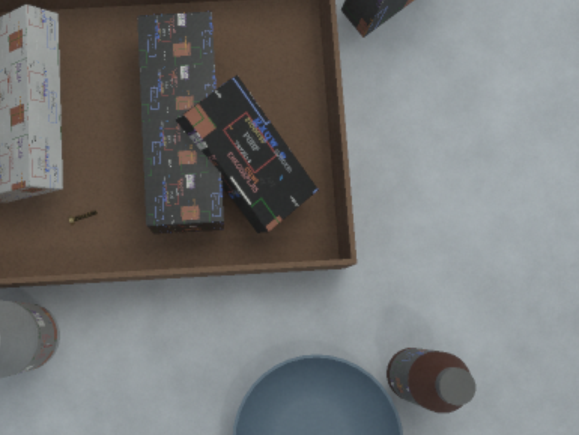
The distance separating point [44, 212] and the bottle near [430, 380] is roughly 0.414 m.
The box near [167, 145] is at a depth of 0.772 m.
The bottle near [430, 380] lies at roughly 0.714 m from the camera.
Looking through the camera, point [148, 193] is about 0.765 m away.
